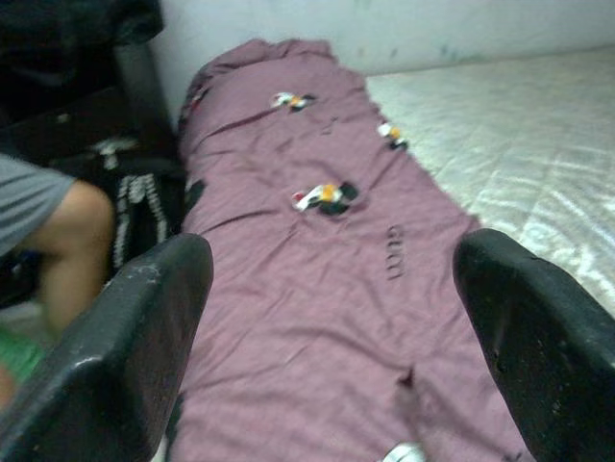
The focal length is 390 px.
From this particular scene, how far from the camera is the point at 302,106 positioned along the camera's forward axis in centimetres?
107.7

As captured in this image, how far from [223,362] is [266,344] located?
55mm

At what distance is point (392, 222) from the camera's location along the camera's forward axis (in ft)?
2.127

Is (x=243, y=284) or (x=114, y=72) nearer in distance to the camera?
(x=243, y=284)

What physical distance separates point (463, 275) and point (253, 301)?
1.521 ft

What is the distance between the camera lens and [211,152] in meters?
0.916

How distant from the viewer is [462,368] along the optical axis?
364 mm

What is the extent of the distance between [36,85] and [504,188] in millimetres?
1029

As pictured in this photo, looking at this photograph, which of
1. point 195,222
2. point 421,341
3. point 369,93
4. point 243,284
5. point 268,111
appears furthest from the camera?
point 369,93

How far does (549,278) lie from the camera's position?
0.069 meters

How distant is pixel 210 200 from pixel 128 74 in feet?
1.438

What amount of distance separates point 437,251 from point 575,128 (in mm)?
644

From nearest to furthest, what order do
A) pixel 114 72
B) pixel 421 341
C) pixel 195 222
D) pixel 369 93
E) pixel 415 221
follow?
pixel 421 341
pixel 415 221
pixel 195 222
pixel 114 72
pixel 369 93

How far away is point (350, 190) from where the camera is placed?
2.403 ft

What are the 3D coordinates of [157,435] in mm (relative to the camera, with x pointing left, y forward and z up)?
(28, 73, -38)

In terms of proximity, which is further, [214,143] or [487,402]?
[214,143]

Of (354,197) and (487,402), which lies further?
(354,197)

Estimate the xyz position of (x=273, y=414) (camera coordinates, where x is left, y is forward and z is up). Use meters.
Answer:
(0.038, 0.409, -0.193)

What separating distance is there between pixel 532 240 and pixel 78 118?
1.016m

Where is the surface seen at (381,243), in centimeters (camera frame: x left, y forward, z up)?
(-11.2, 61.2, -2.2)

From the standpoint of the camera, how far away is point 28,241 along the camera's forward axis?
0.671 meters

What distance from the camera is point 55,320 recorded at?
76.0 cm

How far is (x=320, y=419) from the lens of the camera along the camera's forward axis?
39.9 centimetres
